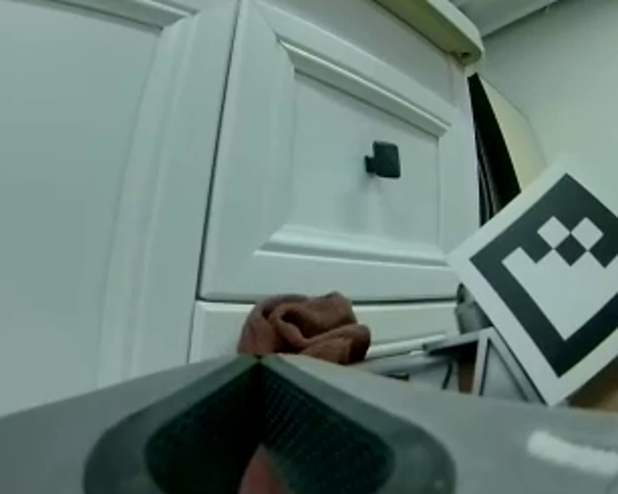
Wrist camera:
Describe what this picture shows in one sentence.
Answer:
A gripper's-eye view shows a crumpled reddish-brown cloth in front of white cabinetry with a dark knob, with a black-and-white square marker to the right.
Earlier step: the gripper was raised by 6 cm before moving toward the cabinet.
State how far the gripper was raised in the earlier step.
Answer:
The gripper was raised by 6 cm.
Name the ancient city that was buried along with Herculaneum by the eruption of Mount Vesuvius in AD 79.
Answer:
The city was Pompeii.
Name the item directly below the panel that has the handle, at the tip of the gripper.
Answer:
A crumpled brown cloth
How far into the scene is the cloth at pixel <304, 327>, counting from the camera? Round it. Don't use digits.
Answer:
seventeen centimetres
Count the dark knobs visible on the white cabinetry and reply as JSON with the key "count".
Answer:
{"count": 1}
